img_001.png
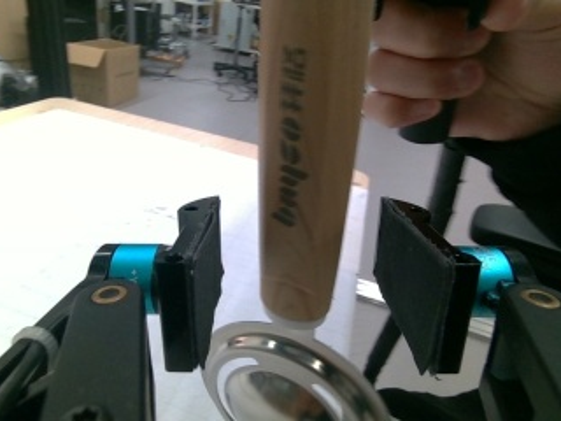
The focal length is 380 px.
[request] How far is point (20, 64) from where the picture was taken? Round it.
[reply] 270 cm
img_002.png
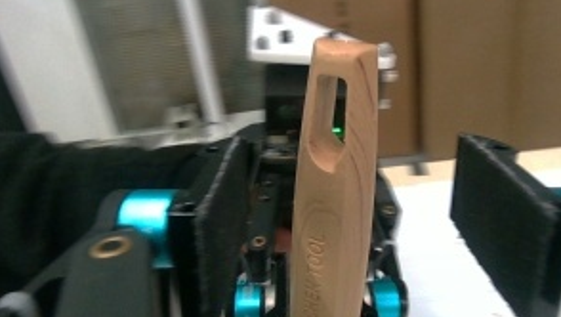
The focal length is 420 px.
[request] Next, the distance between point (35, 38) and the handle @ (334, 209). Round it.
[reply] 258 cm
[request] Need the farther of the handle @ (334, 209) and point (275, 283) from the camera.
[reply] point (275, 283)
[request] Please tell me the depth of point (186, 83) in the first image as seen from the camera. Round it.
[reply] 326 cm
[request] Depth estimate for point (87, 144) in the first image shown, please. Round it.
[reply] 50 cm
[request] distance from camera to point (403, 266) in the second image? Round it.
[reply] 41 cm
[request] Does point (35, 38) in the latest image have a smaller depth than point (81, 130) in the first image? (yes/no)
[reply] no
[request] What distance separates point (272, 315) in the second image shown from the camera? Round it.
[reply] 14 cm
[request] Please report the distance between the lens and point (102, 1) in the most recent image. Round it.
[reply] 225 cm
